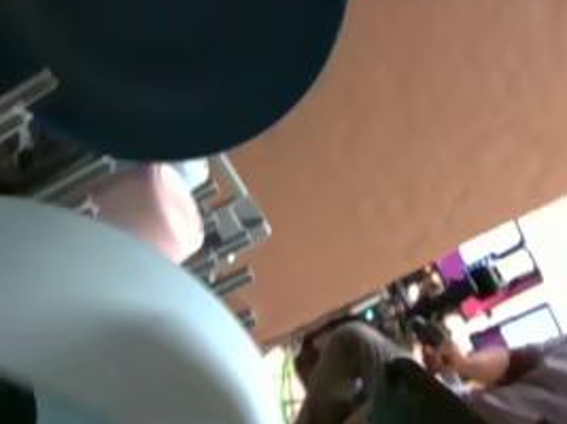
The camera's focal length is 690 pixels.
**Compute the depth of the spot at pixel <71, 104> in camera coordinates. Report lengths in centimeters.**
35.4 centimeters

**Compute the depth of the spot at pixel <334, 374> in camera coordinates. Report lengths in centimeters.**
208.1 centimeters

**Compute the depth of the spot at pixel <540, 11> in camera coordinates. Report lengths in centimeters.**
68.0 centimeters

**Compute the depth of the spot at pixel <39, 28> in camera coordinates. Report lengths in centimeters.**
34.2 centimeters

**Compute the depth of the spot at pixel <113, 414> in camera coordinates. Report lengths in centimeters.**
8.8 centimeters

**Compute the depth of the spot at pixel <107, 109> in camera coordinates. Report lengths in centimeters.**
36.0 centimeters

